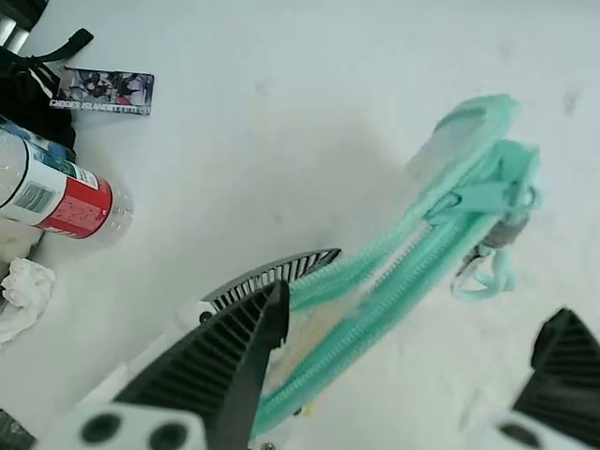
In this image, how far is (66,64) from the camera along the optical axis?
1.669 ft

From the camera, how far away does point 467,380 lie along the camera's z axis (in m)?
0.302

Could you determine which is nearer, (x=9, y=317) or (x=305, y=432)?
(x=305, y=432)

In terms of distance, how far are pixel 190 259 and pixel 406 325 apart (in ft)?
0.665

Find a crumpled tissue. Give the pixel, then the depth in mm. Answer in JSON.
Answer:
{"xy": [23, 287], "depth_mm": 408}

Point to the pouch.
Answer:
[394,271]

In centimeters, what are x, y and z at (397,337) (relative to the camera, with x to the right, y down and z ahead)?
(6.7, 8.6, 32.3)

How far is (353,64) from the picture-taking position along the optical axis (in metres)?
0.394

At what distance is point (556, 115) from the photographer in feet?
1.081

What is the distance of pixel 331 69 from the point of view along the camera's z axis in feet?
1.311

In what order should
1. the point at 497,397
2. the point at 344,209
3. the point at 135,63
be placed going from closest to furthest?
1. the point at 497,397
2. the point at 344,209
3. the point at 135,63

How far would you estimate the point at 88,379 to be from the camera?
1.290 ft

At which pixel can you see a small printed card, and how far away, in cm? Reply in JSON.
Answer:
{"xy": [104, 90], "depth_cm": 44.5}

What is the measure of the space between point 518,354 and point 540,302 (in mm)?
40

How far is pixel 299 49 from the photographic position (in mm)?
416

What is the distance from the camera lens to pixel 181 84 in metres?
0.449

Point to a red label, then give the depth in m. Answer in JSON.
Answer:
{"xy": [81, 207], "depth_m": 0.358}

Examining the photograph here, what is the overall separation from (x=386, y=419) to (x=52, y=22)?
1.971 feet

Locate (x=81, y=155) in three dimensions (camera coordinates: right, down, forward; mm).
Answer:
(-251, -77, 465)

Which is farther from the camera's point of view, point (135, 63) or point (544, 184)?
point (135, 63)

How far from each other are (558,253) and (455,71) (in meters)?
0.171

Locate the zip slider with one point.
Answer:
(478, 199)
